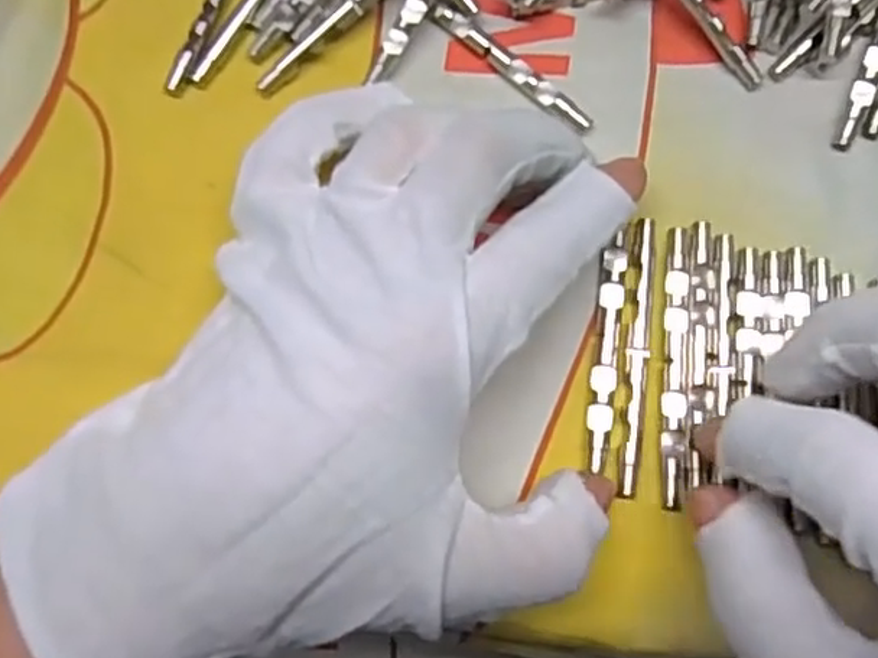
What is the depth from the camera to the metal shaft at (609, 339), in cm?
21.7
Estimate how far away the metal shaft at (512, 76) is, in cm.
23.7
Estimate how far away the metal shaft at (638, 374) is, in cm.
21.4
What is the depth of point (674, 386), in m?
0.212
